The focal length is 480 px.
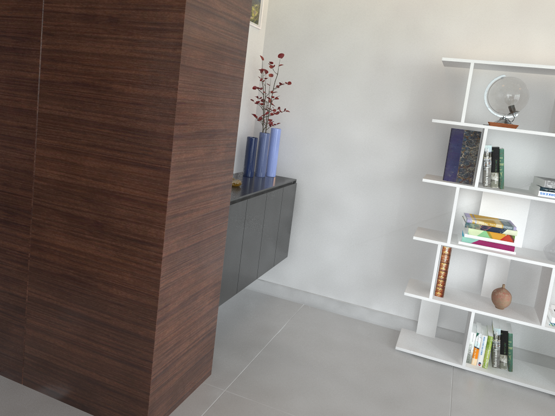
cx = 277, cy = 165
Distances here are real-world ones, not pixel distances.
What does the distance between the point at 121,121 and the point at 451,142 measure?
192 centimetres

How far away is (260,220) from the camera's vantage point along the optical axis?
2.92 meters

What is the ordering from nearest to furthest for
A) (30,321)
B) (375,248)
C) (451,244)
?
(30,321), (451,244), (375,248)

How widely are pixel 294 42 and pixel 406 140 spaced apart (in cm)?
106

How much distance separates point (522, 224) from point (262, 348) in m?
1.75

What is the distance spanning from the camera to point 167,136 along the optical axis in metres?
1.84

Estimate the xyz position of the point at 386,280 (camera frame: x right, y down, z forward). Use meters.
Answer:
(0.75, 0.80, 3.30)

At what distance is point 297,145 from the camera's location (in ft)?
11.4

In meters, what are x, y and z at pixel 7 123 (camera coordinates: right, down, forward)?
(-1.21, -0.19, 2.15)

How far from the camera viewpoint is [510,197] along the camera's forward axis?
9.68 ft

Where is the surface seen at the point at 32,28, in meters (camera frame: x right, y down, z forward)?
(-1.05, -0.59, 2.06)

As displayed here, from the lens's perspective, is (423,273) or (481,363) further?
(423,273)

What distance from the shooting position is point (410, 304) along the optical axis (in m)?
3.26

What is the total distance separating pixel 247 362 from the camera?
2669 millimetres

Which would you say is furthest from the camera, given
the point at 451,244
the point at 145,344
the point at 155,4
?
the point at 451,244

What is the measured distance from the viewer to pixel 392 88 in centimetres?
319

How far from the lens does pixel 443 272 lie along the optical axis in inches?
115

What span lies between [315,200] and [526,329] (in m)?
1.57

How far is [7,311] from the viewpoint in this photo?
7.36 feet

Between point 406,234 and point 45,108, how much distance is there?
2.32m

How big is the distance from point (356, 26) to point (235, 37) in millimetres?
1351

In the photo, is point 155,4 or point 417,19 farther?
point 417,19

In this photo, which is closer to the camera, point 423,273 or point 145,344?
point 145,344
